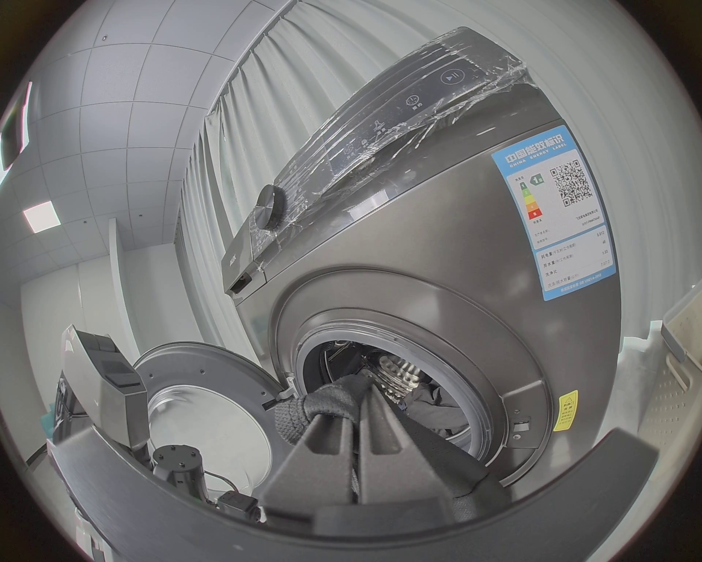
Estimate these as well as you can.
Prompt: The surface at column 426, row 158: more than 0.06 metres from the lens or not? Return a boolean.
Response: True

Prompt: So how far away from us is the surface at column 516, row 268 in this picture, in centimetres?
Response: 10.6 centimetres

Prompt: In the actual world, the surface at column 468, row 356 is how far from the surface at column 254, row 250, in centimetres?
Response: 30.7 centimetres

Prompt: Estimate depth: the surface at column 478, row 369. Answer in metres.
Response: 0.145 metres

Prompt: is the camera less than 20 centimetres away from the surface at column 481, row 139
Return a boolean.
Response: True

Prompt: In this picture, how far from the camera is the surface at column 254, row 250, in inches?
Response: 10.8 inches

